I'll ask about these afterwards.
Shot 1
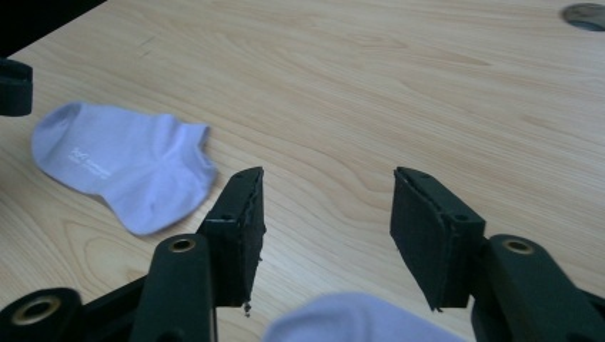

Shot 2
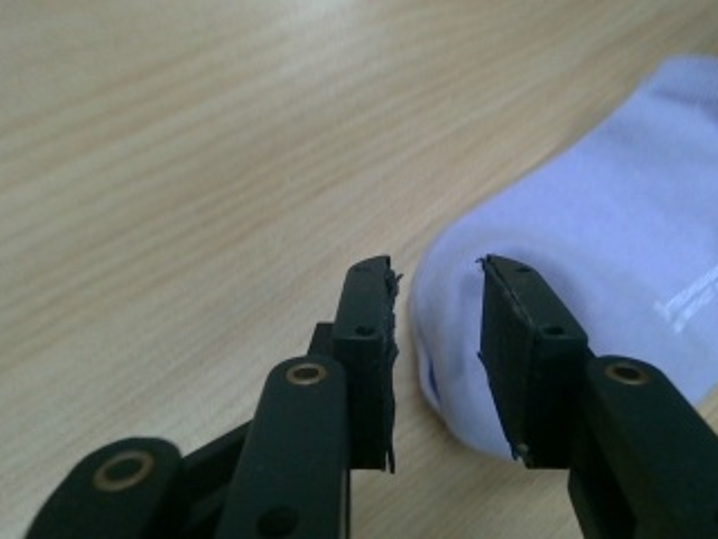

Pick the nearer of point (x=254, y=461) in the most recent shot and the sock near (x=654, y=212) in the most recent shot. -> Comparing point (x=254, y=461) in the most recent shot with the sock near (x=654, y=212) in the most recent shot, the nearer to the camera is point (x=254, y=461) in the most recent shot.
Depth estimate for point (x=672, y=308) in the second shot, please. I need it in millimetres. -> The range from the camera to point (x=672, y=308) in the second shot is 143 mm.
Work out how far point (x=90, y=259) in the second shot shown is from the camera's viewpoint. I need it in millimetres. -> From where the picture was taken, point (x=90, y=259) in the second shot shown is about 147 mm away.
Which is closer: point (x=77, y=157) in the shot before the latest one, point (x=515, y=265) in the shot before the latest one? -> Of point (x=77, y=157) in the shot before the latest one and point (x=515, y=265) in the shot before the latest one, the lower depth value goes to point (x=515, y=265) in the shot before the latest one.
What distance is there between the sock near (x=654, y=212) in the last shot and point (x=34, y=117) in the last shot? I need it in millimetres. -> The vector from the sock near (x=654, y=212) in the last shot to point (x=34, y=117) in the last shot has a length of 211 mm.
